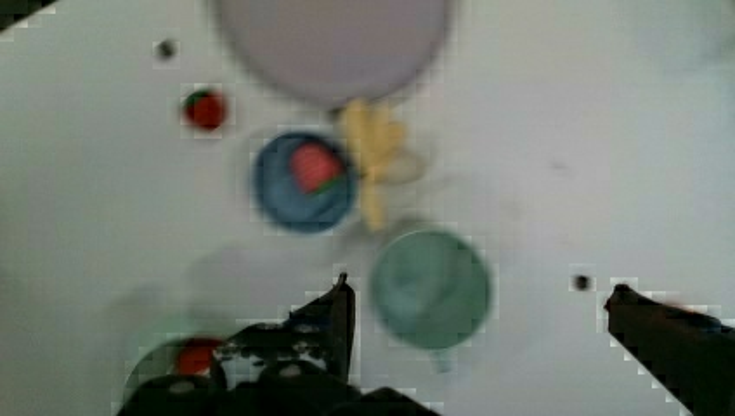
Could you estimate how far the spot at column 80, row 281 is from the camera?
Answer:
The spot at column 80, row 281 lies at roughly 0.565 meters from the camera.
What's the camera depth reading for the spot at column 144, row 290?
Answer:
Relative to the camera, the spot at column 144, row 290 sits at a depth of 0.562 meters.
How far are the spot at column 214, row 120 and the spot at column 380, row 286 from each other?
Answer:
Measured point to point, the spot at column 214, row 120 and the spot at column 380, row 286 are 0.247 meters apart.
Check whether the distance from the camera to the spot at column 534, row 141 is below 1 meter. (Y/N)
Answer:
Y.
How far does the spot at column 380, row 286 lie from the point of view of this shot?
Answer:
The spot at column 380, row 286 is at a depth of 0.547 meters.
